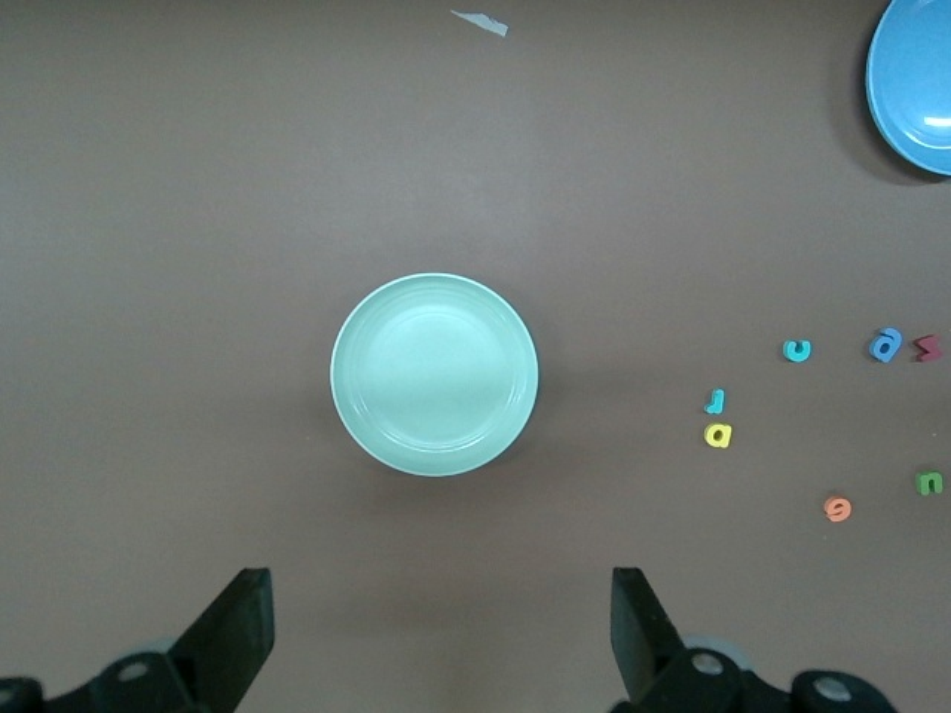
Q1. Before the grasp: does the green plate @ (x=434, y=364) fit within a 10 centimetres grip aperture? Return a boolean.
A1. False

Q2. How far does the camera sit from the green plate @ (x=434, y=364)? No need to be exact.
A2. The green plate @ (x=434, y=364) lies at roughly 57 centimetres from the camera.

